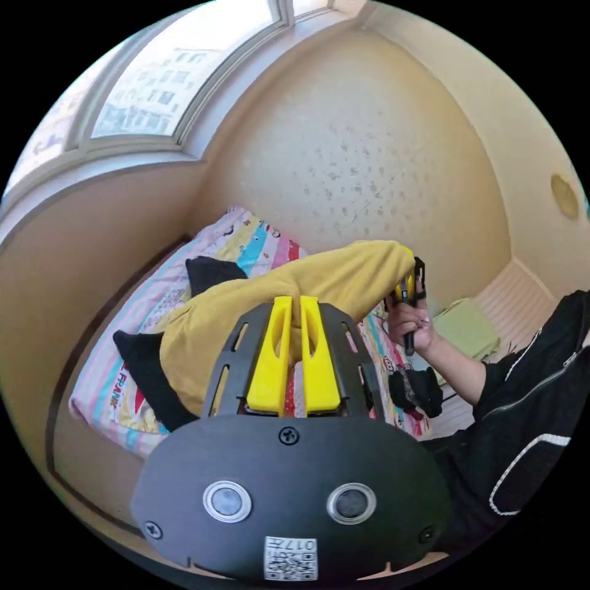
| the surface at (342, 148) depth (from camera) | 93cm |
